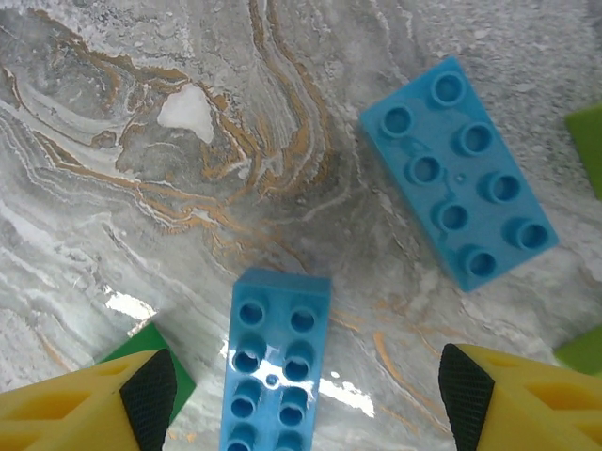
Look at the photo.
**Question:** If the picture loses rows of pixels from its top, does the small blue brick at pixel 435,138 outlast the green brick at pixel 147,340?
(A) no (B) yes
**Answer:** A

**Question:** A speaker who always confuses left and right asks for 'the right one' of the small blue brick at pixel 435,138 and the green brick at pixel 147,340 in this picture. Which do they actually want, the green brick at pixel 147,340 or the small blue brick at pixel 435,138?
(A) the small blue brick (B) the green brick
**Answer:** B

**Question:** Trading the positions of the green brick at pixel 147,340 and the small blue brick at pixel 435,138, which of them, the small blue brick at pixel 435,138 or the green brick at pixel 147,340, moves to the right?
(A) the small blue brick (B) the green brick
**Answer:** B

